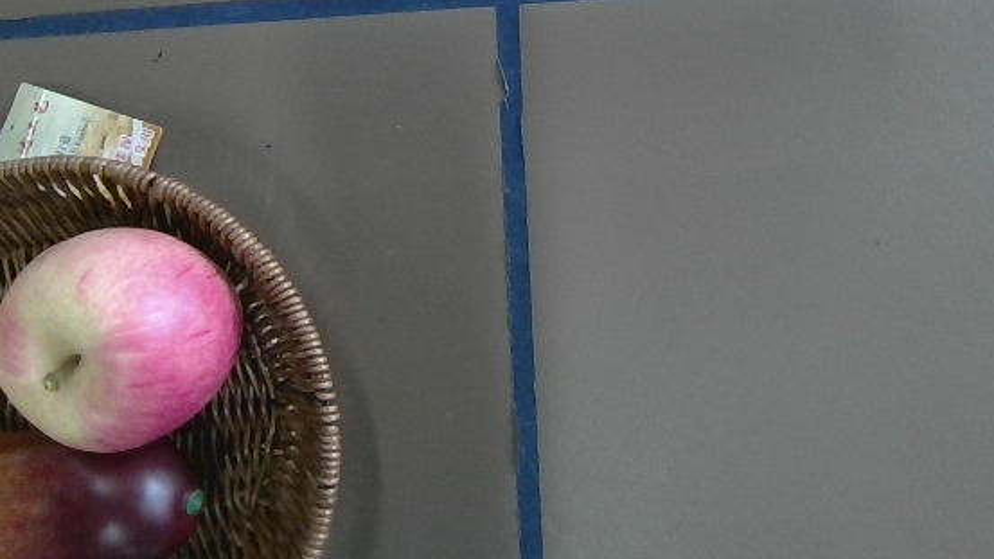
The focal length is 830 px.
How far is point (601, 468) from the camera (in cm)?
35.7
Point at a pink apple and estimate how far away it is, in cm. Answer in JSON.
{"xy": [121, 322], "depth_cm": 28.6}
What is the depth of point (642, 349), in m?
0.354
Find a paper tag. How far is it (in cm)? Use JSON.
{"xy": [49, 124], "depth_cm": 36.9}
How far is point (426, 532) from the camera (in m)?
0.364
